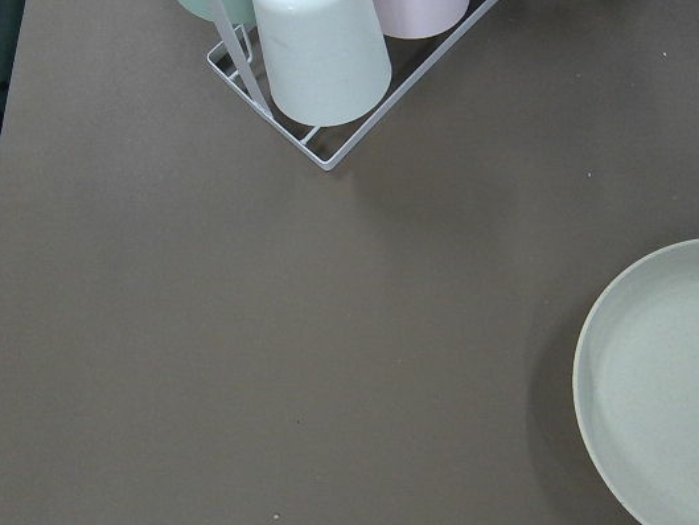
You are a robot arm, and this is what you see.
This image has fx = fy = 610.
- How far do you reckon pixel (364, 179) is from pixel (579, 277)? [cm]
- In the real scene, pixel (364, 179) and pixel (579, 277) are separated by 16.9 cm, point to point.
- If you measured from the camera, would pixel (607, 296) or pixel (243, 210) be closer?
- Measured from the camera, the closer of pixel (607, 296) and pixel (243, 210) is pixel (607, 296).
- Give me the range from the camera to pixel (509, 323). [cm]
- From the viewpoint of this photo, pixel (509, 323) is 42.5 cm away.
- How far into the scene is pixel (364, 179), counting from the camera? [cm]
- The scene depth at pixel (364, 179) is 45.9 cm.
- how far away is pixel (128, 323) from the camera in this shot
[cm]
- The camera sees pixel (128, 323) at a depth of 45.0 cm.
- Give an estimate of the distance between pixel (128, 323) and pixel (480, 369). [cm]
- In the real scene, pixel (128, 323) and pixel (480, 369) are separated by 25.4 cm, point to point.
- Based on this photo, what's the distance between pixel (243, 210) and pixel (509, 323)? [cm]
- Pixel (243, 210) and pixel (509, 323) are 21.0 cm apart.
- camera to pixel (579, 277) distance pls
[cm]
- By my estimate, pixel (579, 277) is 42.9 cm from the camera.
